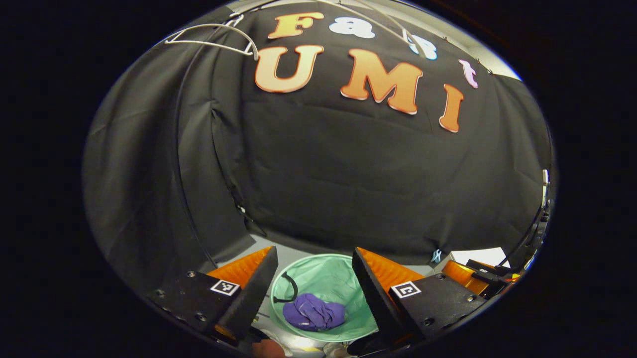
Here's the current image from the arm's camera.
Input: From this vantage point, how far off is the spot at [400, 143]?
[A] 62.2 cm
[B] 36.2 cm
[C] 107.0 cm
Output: [A] 62.2 cm
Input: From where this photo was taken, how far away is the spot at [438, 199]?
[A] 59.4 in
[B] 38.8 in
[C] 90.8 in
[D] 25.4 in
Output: [D] 25.4 in
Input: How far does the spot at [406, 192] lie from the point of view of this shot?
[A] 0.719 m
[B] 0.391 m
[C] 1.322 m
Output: [A] 0.719 m
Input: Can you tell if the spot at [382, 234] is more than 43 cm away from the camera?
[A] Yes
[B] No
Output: [A] Yes
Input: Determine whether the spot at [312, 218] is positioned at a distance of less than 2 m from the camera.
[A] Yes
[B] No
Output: [A] Yes
